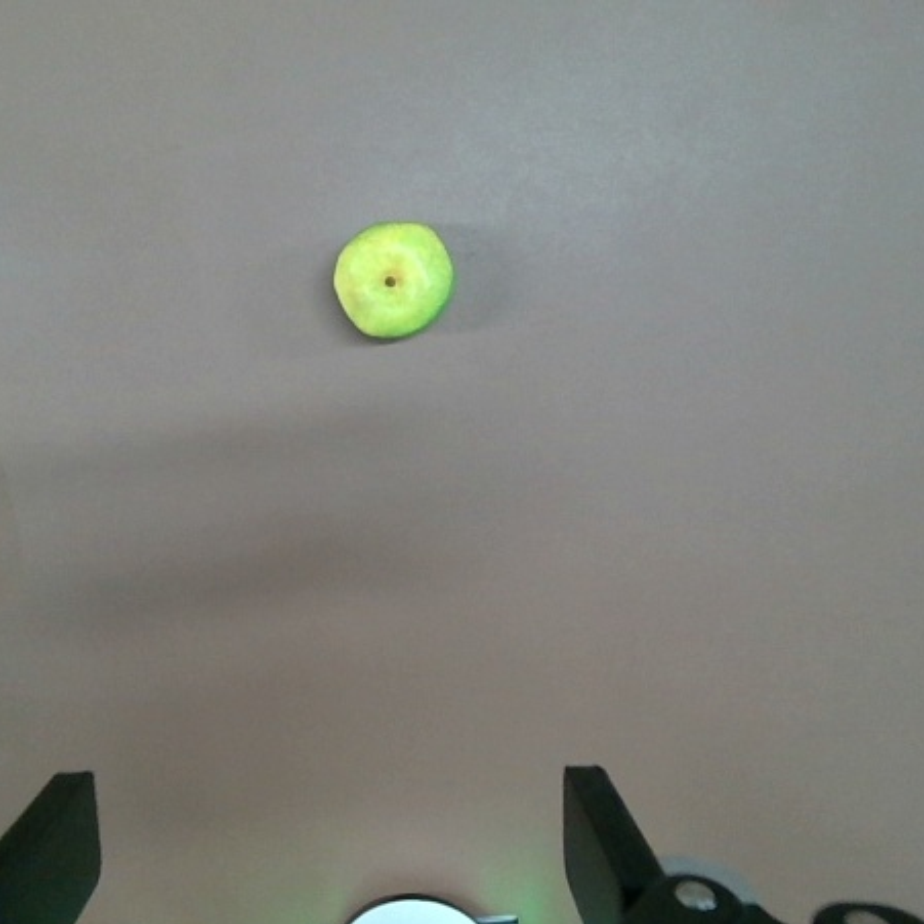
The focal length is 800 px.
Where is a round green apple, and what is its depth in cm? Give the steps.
Position in the image: (394, 277)
Edges: (343, 304), (448, 252)
Apparent size = √((448 − 343)² + (304 − 252)²) = 117 px
Real size ≈ 7.5 cm
Distance from the camera = focal length × real size / apparent size = 800 × 7.5 / 117 = 51.3 cm
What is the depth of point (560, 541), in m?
0.615
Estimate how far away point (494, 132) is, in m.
0.541
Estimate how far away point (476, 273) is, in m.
0.566
